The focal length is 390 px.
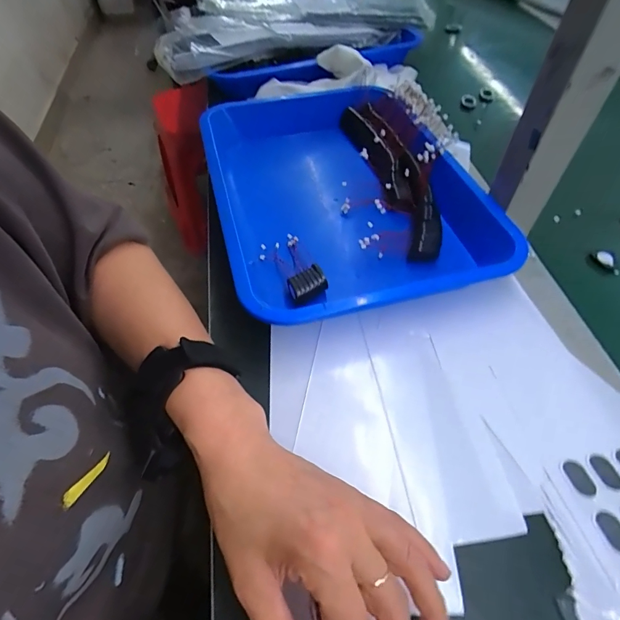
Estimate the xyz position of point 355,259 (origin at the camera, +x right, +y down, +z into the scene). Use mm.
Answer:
(47, -52, 402)

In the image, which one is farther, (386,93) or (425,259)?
(386,93)

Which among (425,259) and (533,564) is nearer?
(533,564)

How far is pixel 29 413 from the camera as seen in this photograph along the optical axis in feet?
0.70

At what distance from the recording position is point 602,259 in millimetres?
409

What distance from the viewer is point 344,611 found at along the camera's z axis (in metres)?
0.18

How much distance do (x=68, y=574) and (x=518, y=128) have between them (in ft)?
1.64

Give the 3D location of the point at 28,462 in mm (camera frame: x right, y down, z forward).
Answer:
(-151, 82, 210)

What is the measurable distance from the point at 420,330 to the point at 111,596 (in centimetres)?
31.3

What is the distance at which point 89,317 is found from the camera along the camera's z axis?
28.9cm

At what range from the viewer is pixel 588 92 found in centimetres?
30.1

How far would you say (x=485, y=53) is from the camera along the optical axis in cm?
86.1

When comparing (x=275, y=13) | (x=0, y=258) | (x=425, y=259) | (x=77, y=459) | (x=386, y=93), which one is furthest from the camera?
(x=275, y=13)

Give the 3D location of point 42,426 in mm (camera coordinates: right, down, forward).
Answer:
(-149, 65, 218)

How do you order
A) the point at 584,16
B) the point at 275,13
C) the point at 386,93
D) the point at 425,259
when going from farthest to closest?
the point at 275,13 > the point at 386,93 > the point at 425,259 > the point at 584,16

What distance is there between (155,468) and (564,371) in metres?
0.33

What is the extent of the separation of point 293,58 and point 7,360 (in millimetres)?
594

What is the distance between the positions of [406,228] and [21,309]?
0.33 meters

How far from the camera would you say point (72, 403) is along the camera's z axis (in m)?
0.24

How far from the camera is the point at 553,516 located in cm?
26.5

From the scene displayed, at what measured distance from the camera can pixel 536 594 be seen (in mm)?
242

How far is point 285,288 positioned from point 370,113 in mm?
290

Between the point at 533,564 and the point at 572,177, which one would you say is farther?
the point at 572,177
